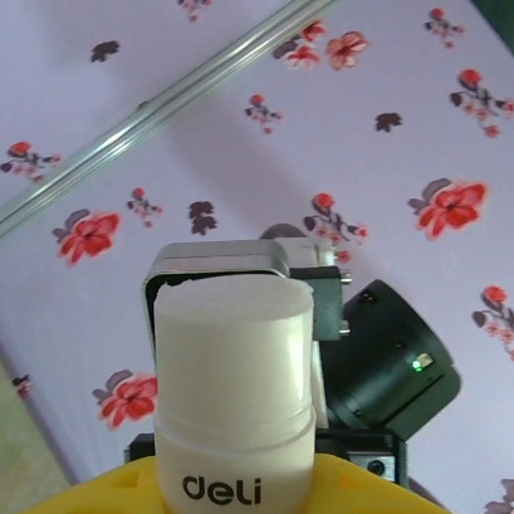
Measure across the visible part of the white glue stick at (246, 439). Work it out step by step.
Physical span ≈ 2.3 cm
Edge pixels: (155, 439), (313, 439)
Apparent span = 313 - 155 = 158 px
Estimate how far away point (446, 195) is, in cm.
75.9
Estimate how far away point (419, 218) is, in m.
0.762
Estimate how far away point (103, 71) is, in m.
0.678
